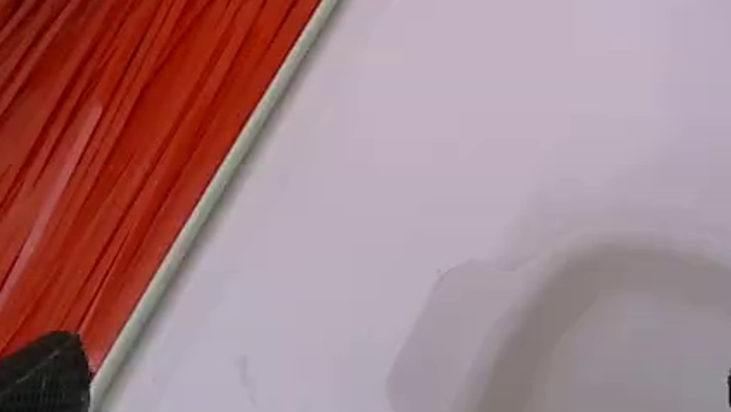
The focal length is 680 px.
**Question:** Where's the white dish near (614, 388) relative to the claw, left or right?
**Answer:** right

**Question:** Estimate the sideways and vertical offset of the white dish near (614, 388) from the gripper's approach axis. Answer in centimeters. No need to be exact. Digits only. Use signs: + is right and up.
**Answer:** [7, -12]

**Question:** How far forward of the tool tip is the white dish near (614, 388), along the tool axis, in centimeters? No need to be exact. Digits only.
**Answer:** 11

